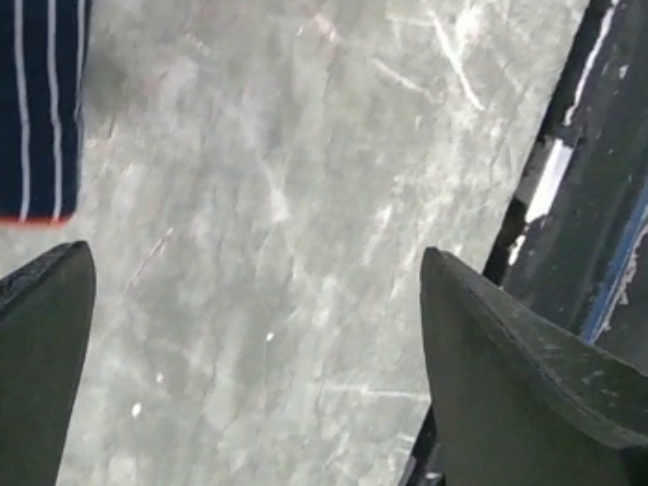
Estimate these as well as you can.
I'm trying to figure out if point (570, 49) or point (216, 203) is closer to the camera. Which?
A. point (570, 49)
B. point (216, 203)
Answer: B. point (216, 203)
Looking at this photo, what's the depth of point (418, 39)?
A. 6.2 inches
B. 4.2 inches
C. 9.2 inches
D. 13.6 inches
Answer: C. 9.2 inches
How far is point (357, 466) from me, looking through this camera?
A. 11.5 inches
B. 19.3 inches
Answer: A. 11.5 inches
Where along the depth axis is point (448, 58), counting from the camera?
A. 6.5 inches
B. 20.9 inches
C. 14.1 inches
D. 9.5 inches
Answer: D. 9.5 inches
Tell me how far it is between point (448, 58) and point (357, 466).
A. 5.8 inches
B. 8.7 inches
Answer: A. 5.8 inches
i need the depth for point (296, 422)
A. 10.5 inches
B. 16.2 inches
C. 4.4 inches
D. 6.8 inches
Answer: A. 10.5 inches
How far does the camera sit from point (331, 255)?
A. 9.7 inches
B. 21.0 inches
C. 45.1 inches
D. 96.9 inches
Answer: A. 9.7 inches
